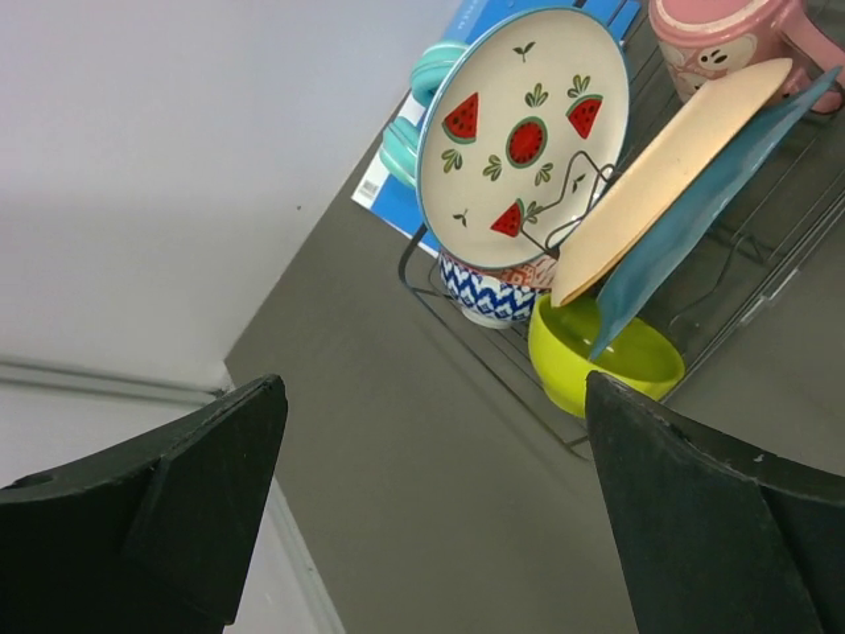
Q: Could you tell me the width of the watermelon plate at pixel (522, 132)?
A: 3.9 cm
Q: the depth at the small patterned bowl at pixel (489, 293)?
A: 39.2 cm
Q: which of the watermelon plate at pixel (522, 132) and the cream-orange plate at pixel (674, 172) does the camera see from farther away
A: the watermelon plate
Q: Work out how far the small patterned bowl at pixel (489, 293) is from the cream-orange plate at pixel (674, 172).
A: 16.4 cm
